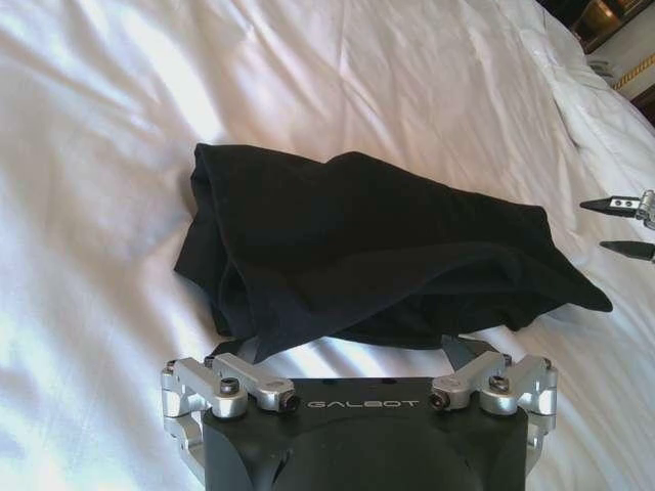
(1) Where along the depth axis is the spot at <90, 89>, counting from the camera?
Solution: 11.1 in.
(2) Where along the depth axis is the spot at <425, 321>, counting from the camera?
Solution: 13.2 in.
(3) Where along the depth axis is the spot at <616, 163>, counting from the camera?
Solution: 39.6 in.
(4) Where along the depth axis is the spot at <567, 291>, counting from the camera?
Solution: 19.7 in.
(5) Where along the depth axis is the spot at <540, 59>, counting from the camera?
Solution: 50.7 in.
